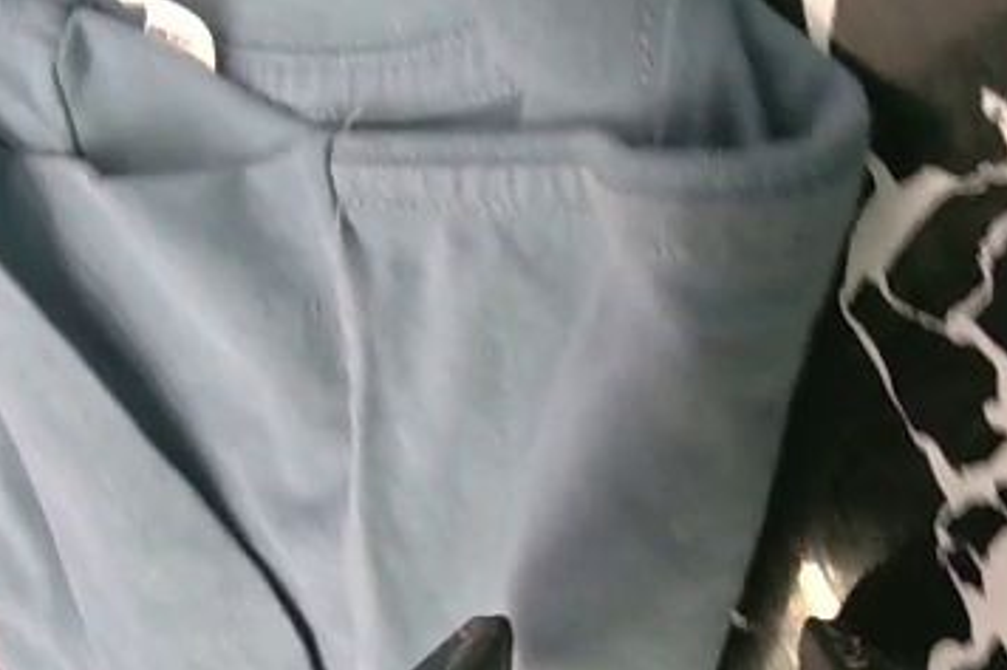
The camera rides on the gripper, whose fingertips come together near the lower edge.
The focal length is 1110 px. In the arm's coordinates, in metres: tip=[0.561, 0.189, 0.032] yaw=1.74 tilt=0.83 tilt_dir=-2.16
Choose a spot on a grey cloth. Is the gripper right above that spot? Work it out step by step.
Grey cloth: pixel (343, 343)
Going straight down, the gripper lands at: (698, 621)
Error right in the image ≈ -0.069 m
Error up in the image ≈ 0.033 m
Image right, in the arm's axes = (cos(yaw), sin(yaw)) = (cos(1.74), sin(1.74)) = (-0.168, 0.986)
Image up, in the arm's axes = (-sin(yaw), cos(yaw)) = (-0.986, -0.168)
Move = error right × image right + error up × image up = -0.069 × (-0.168, 0.986) + 0.033 × (-0.986, -0.168) = (-0.021, -0.074) m
Goal = tip + move = (0.561, 0.189) + (-0.021, -0.074) = (0.540, 0.115) m
Distance to move = √((-0.021)² + (-0.074)²) = 0.077 m
Lined up (within 0.02 m)? 0.077 ≥ 0.02, so no
